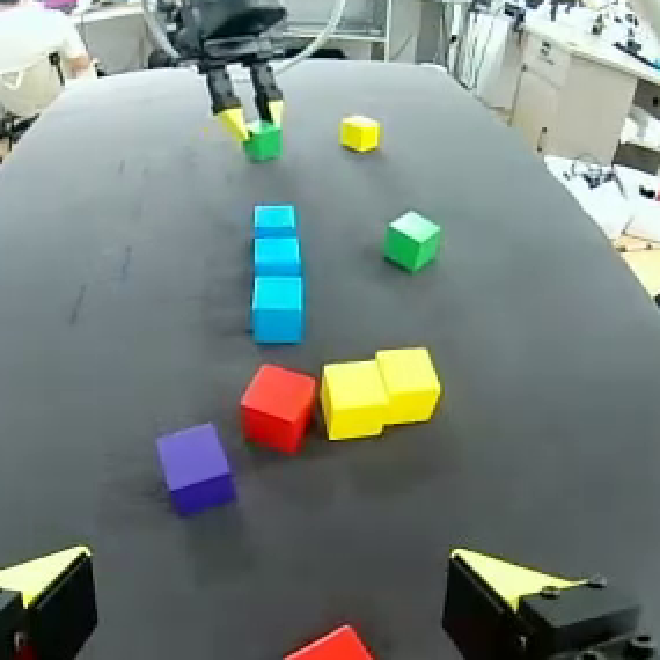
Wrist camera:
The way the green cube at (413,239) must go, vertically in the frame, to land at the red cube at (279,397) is down.
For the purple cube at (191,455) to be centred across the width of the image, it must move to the right.
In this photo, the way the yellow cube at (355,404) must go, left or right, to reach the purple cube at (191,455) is left.
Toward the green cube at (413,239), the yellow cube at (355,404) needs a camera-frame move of 6.2 cm right, 11.5 cm up and 9.0 cm forward.
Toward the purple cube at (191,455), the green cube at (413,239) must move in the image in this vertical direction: down.
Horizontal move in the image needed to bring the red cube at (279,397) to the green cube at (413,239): right.
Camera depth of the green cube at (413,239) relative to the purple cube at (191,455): farther.
